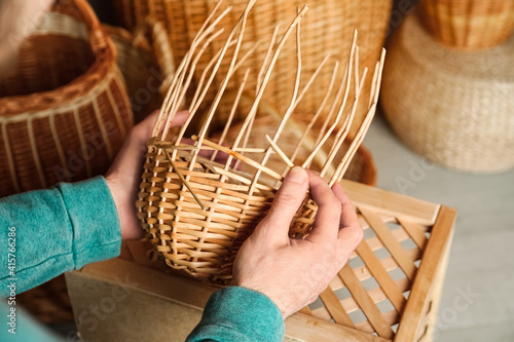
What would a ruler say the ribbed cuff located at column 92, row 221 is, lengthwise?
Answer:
roughly 92 mm
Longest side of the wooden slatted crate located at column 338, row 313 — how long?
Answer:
roughly 459 mm
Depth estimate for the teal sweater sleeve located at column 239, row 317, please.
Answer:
roughly 839 mm
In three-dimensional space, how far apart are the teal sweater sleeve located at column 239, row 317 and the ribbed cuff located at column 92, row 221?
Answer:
roughly 234 mm
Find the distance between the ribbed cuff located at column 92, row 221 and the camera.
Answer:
roughly 974 mm
